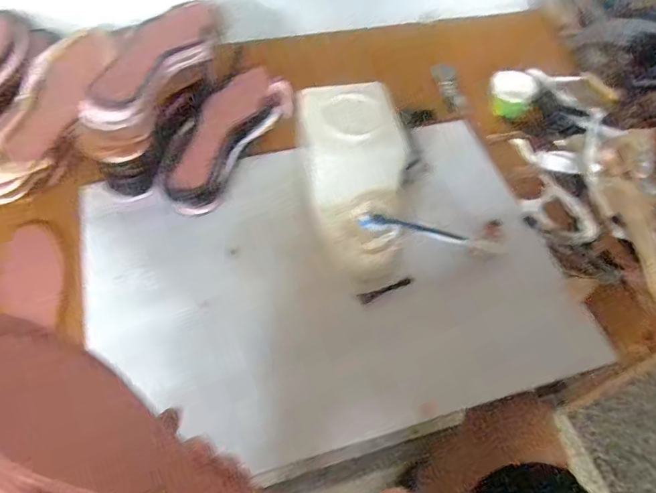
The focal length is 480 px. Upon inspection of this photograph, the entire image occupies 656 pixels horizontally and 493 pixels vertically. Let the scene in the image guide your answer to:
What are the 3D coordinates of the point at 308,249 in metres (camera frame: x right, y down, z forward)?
(-0.021, 0.003, 0.538)

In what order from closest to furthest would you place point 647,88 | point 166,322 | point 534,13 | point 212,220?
point 166,322, point 212,220, point 647,88, point 534,13

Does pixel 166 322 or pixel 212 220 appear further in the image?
pixel 212 220

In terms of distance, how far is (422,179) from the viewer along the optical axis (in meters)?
0.615

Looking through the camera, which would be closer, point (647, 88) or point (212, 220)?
point (212, 220)

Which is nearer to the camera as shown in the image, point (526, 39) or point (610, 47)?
point (610, 47)

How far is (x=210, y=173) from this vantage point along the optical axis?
1.803 feet

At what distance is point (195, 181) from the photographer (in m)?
0.536

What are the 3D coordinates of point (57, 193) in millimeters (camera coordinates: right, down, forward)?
(-336, -66, 598)

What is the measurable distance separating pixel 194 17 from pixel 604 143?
1.772 ft

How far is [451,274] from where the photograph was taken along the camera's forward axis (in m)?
0.578

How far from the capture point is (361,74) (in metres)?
0.730

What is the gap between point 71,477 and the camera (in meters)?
0.259

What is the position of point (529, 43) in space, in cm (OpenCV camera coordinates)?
(33.8, -33.9, 80.5)

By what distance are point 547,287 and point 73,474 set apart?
48.9cm

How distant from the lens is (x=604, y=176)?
585 mm

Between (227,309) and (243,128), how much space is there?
238mm

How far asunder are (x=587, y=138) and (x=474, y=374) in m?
0.342

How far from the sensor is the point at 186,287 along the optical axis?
1.701ft

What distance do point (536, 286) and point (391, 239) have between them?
18.8 centimetres

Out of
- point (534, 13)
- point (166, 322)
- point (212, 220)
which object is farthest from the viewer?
point (534, 13)

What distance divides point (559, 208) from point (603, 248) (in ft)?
0.254

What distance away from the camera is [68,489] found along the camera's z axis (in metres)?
0.257
